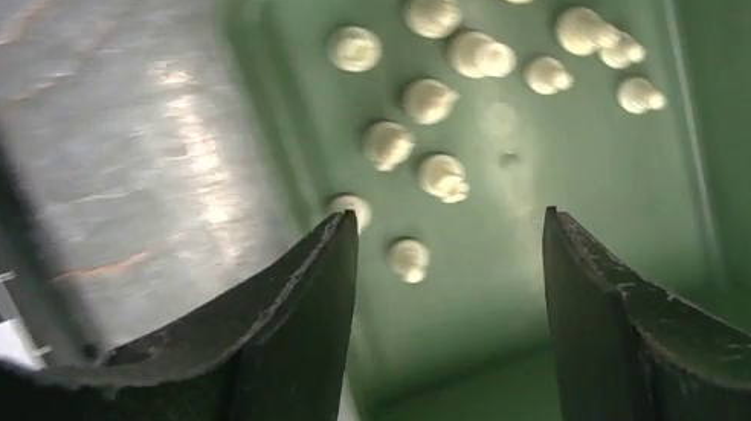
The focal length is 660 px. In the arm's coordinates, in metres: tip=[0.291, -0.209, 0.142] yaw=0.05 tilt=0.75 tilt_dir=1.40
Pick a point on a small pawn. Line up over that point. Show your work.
Small pawn: pixel (431, 98)
Spot straight below the gripper: (390, 145)
Offset right in the picture ≈ 0.017 m
Offset up in the picture ≈ 0.018 m
Picture right, in the arm's axes = (cos(yaw), sin(yaw)) = (cos(0.05), sin(0.05)) = (0.999, 0.050)
Picture up, in the arm's axes = (-sin(yaw), cos(yaw)) = (-0.050, 0.999)
Move = offset right * picture right + offset up * picture up = 0.017 * (0.999, 0.050) + 0.018 * (-0.050, 0.999) = (0.016, 0.019) m
Target = tip + move = (0.291, -0.209) + (0.016, 0.019) = (0.307, -0.190) m
Length of the move = sqrt(0.016^2 + 0.019^2) = 0.025 m
Lined up already (within 0.02 m)? 0.025 >= 0.02, so no
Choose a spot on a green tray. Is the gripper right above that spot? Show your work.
Green tray: pixel (664, 177)
Spot straight below the gripper: (390, 145)
Offset right in the picture ≈ 0.127 m
Offset up in the picture ≈ -0.021 m
Picture right, in the arm's axes = (cos(yaw), sin(yaw)) = (cos(0.05), sin(0.05)) = (0.999, 0.050)
Picture up, in the arm's axes = (-sin(yaw), cos(yaw)) = (-0.050, 0.999)
Move = offset right * picture right + offset up * picture up = 0.127 * (0.999, 0.050) + (-0.021) * (-0.050, 0.999) = (0.128, -0.015) m
Target = tip + move = (0.291, -0.209) + (0.128, -0.015) = (0.419, -0.224) m
Length of the move = sqrt(0.128^2 + (-0.015)^2) = 0.129 m
Lined up (within 0.02 m)? 0.129 >= 0.02, so no
